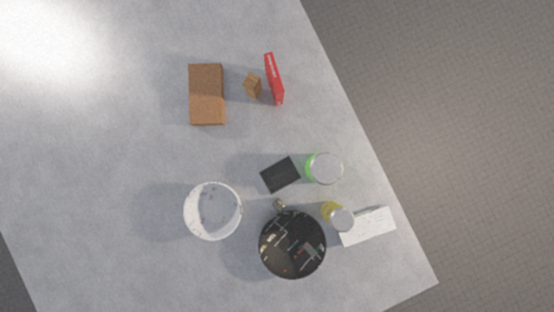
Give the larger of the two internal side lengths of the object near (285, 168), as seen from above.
around 80 millimeters
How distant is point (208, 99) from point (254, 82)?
around 139 millimeters
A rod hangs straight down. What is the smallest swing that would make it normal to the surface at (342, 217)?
around 0 deg
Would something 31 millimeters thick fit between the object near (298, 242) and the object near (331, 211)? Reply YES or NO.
NO
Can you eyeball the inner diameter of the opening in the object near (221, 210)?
around 127 millimeters
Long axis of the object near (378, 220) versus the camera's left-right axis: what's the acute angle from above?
around 20 deg
